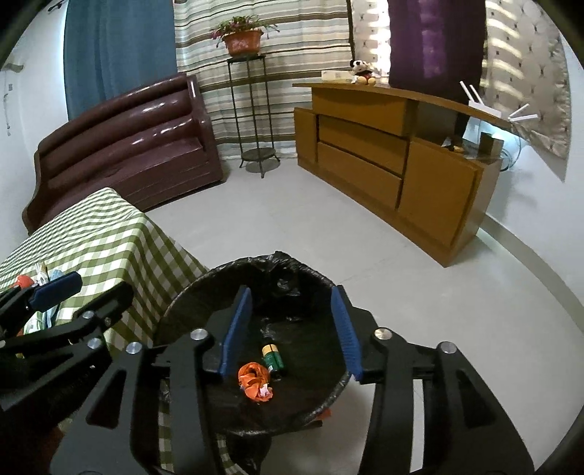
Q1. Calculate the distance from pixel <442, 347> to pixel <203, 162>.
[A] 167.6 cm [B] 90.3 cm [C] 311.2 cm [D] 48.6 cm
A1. [A] 167.6 cm

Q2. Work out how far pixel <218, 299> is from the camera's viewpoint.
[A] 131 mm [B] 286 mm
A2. [B] 286 mm

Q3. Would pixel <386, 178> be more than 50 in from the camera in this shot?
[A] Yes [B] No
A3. [B] No

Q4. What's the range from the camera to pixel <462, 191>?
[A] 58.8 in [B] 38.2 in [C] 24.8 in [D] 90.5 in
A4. [C] 24.8 in

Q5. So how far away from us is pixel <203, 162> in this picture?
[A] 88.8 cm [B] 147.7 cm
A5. [B] 147.7 cm

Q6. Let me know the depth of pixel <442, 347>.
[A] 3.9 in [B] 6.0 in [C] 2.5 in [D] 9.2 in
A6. [C] 2.5 in

